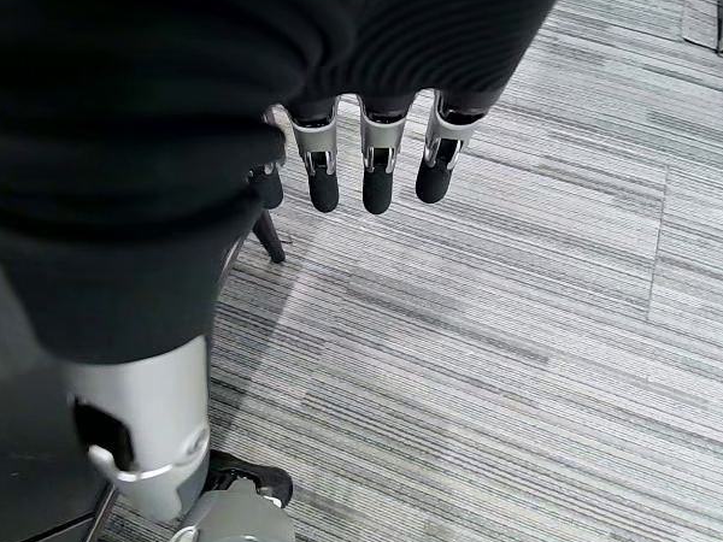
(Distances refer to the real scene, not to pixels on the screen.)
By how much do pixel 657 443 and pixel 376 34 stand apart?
679 mm

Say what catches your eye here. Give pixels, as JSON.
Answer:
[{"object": "floor", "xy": [521, 386]}]

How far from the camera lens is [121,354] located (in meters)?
0.059

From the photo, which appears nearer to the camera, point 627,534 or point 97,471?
point 97,471

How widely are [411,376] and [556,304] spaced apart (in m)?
0.254

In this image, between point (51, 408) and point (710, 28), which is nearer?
point (51, 408)

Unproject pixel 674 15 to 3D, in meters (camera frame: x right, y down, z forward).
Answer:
(0.639, -0.523, 0.822)

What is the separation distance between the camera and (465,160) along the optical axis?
2.249 ft

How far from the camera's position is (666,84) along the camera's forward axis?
0.753 meters

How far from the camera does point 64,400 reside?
234 millimetres

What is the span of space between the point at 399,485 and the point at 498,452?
14.5 centimetres

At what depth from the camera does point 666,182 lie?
2.228 ft

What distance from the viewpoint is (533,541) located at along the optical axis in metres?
0.483

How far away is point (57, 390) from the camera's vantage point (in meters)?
0.226

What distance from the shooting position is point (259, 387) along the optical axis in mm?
538

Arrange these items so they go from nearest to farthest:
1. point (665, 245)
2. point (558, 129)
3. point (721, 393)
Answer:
point (721, 393)
point (665, 245)
point (558, 129)

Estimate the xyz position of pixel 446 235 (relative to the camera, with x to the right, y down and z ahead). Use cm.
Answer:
(13.9, -5.8, 63.4)

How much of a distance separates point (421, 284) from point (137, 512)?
1.671 feet
